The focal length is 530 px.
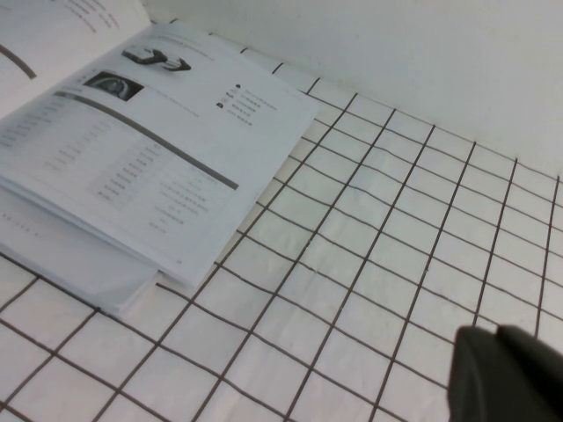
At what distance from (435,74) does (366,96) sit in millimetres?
83

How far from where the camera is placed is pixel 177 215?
417mm

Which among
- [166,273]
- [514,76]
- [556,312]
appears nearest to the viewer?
[166,273]

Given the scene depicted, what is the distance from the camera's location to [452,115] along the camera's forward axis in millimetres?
608

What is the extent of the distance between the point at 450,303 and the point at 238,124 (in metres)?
0.254

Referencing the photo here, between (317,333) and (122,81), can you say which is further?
(122,81)

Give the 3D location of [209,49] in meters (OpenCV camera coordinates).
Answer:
(-0.073, -0.192, 0.579)

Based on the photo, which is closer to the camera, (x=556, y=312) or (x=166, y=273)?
(x=166, y=273)

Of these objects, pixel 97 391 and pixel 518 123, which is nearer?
pixel 97 391

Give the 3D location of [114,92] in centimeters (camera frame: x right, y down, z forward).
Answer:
(-14.7, -12.1, 48.4)

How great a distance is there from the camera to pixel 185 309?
0.377m

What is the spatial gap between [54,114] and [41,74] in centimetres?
6.0

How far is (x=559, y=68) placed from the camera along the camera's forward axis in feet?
1.738

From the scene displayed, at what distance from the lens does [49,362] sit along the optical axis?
1.080 ft

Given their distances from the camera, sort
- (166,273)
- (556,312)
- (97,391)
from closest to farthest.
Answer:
(97,391), (166,273), (556,312)

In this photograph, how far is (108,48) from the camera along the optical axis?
1.795ft

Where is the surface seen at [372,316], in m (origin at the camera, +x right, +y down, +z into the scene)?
(0.074, 0.071, 0.408)

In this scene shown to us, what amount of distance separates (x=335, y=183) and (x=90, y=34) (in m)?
0.288

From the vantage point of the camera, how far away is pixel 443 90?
1.947 feet

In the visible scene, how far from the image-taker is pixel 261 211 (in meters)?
0.462

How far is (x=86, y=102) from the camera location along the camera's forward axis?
464 mm

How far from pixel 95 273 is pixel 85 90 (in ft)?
0.636
